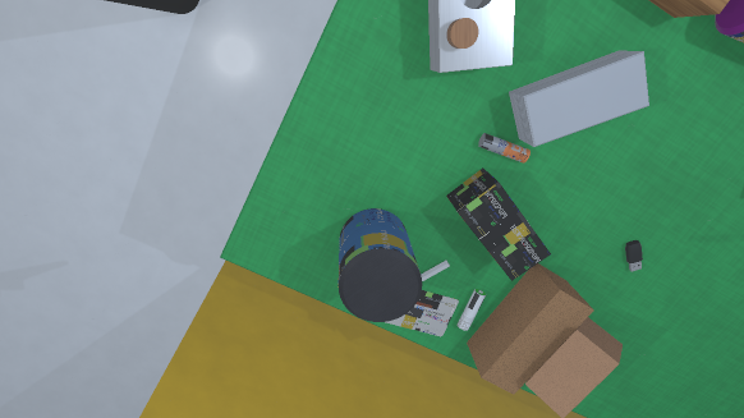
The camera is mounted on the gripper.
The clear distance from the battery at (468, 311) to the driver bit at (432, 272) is 4.3 cm.
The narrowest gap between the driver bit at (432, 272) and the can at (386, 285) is 3.0 cm.
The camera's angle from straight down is 20 deg.
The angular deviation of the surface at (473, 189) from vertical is 0 deg.
